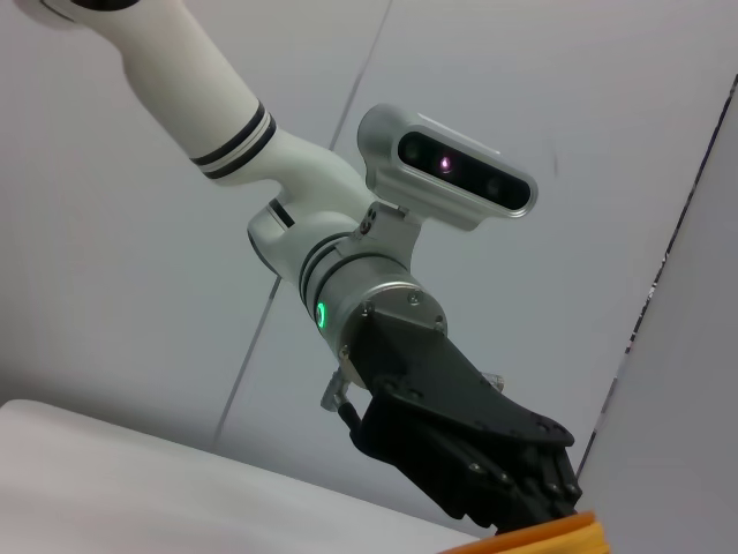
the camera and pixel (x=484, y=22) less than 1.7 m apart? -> Yep
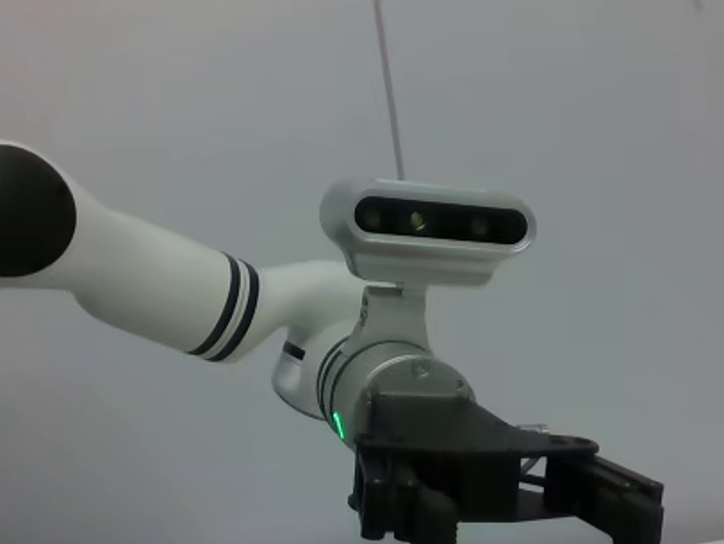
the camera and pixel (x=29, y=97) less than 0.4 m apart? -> Nope
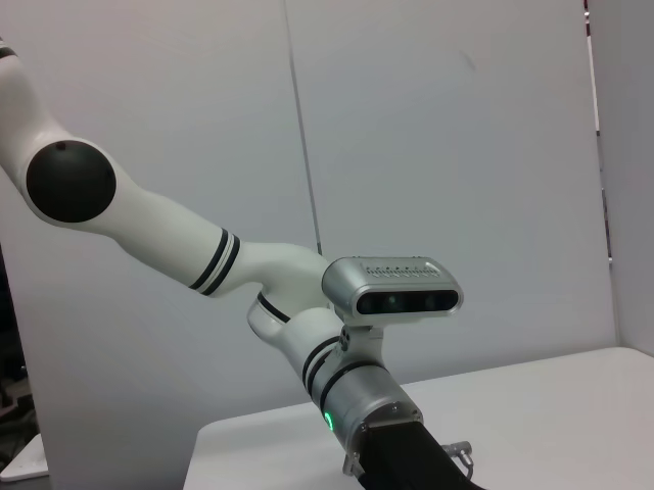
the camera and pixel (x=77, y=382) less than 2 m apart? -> Yep
